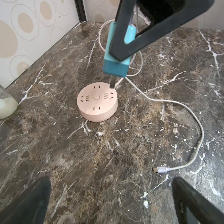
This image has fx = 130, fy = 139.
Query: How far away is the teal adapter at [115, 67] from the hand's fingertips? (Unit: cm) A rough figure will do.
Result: 10 cm
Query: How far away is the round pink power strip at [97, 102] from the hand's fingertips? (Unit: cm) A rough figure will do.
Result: 22 cm
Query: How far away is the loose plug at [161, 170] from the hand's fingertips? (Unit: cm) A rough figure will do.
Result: 17 cm
